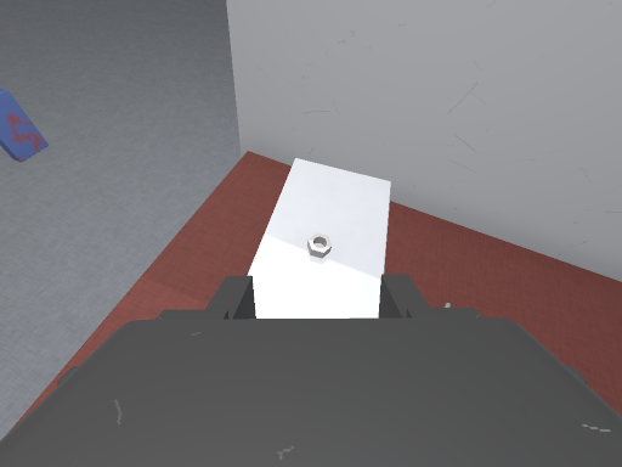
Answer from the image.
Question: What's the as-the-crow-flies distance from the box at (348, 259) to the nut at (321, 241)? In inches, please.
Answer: roughly 1.0 in

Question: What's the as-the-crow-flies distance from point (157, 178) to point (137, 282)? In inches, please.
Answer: roughly 56.0 in

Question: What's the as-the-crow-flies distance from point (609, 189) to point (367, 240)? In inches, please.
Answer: roughly 9.7 in

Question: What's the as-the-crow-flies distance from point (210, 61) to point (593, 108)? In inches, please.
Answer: roughly 103.9 in

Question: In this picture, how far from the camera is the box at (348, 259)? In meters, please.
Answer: Roughly 0.214 m from the viewpoint.

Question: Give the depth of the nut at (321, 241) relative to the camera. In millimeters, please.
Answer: It's roughly 217 mm from the lens.

